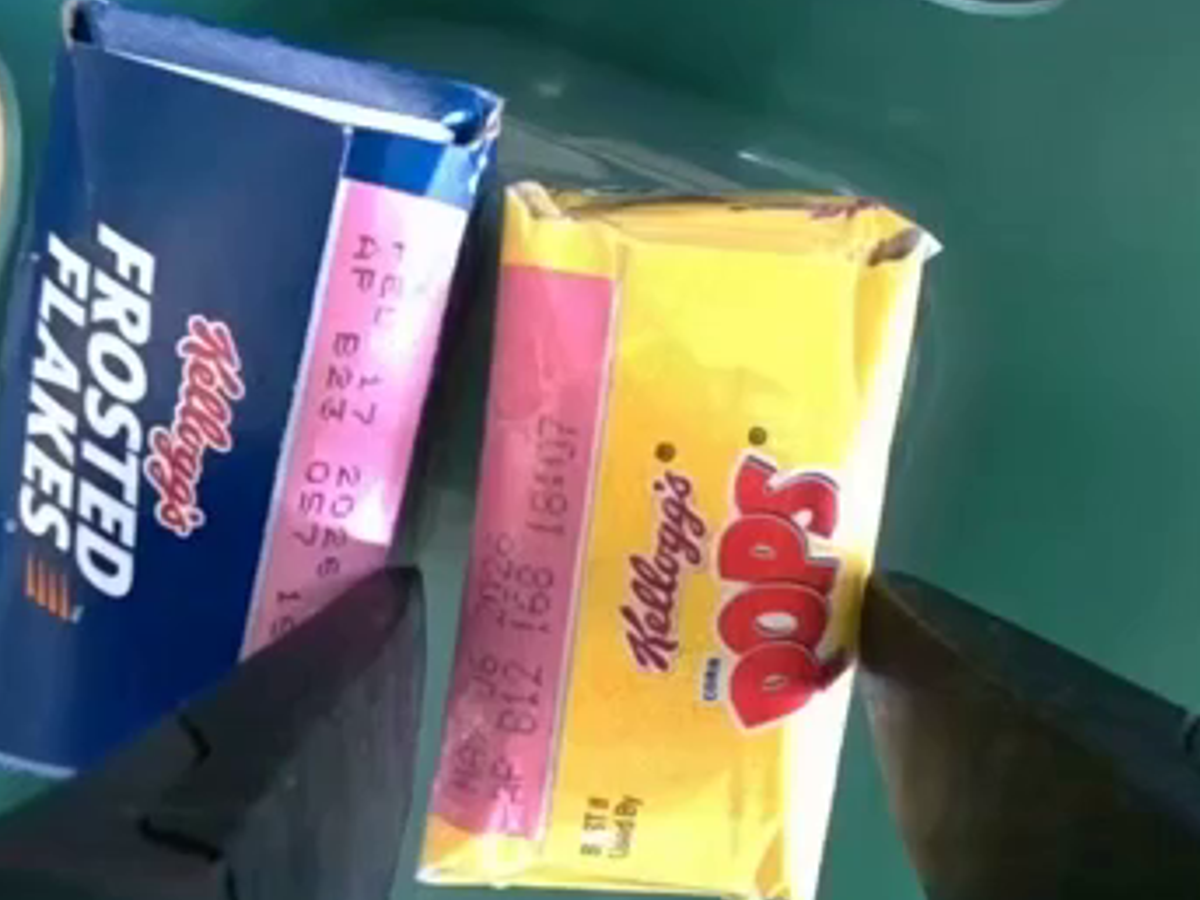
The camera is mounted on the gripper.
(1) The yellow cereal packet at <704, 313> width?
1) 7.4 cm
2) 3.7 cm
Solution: 2) 3.7 cm
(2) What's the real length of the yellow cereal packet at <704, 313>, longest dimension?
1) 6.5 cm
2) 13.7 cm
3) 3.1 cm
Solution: 1) 6.5 cm
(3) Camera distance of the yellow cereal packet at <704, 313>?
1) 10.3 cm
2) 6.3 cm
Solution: 1) 10.3 cm
